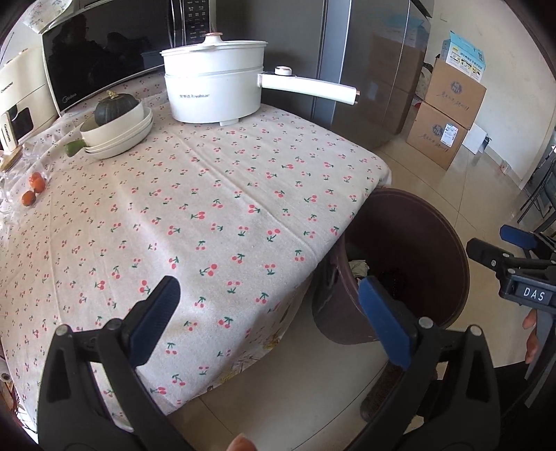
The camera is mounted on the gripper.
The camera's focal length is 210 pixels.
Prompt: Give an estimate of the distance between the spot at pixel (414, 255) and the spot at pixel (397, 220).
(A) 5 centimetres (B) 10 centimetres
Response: B

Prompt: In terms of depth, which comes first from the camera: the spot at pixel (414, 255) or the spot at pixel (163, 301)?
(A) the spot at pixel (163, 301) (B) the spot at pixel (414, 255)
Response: A

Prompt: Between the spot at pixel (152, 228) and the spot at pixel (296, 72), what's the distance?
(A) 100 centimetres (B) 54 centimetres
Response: B

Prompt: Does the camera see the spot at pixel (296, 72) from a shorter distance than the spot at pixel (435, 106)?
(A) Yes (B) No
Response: A

